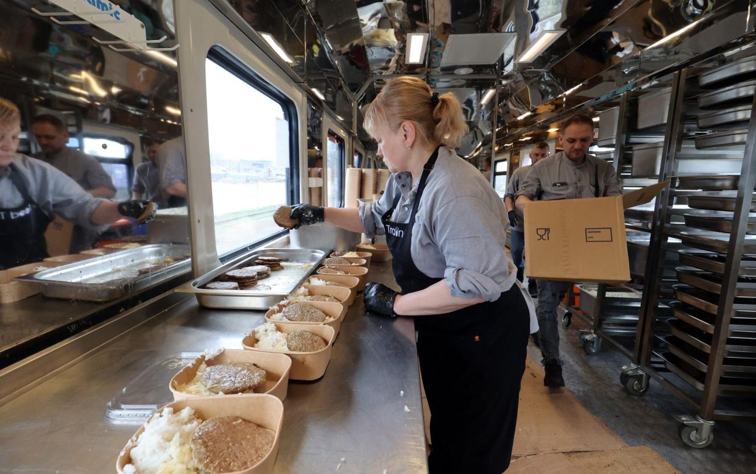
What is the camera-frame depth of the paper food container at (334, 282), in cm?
157.7
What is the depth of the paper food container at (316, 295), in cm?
141.9
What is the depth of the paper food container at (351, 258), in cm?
222.7
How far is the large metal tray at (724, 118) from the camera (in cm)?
192.5
